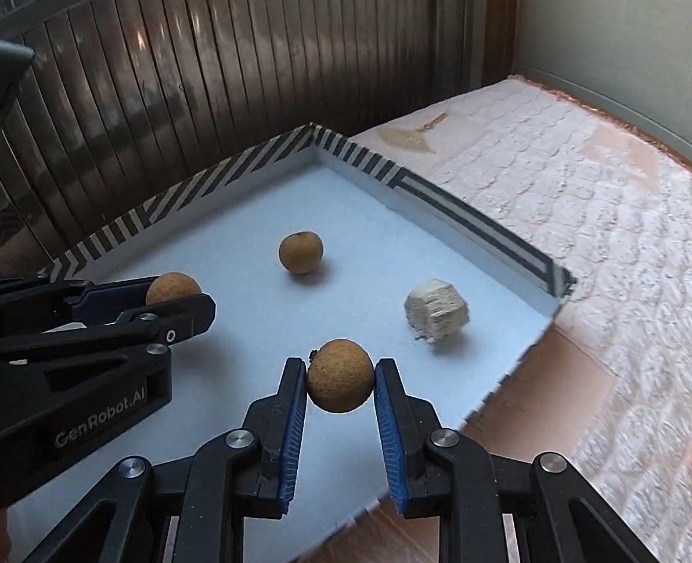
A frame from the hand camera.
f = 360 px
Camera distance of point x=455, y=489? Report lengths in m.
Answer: 0.061 m
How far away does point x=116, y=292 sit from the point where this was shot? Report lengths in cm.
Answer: 14.2 cm
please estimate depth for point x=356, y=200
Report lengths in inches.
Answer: 9.9 in
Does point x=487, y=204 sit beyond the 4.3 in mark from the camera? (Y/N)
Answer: Y
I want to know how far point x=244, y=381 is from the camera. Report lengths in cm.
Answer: 16.6 cm
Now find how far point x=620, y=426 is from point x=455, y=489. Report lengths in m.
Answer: 0.144 m
